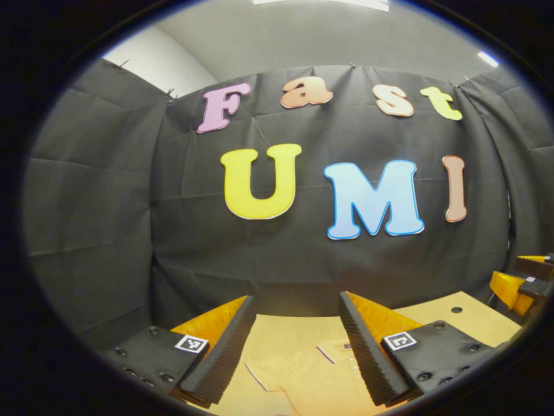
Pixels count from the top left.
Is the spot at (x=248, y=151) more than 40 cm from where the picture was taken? yes
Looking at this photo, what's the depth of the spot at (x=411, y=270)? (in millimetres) 571 mm
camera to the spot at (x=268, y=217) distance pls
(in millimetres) 757 mm
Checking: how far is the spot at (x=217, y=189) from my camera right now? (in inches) 32.9 in
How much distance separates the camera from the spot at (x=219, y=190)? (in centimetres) 83.1 cm
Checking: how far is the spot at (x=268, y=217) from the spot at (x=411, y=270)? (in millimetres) 658 mm
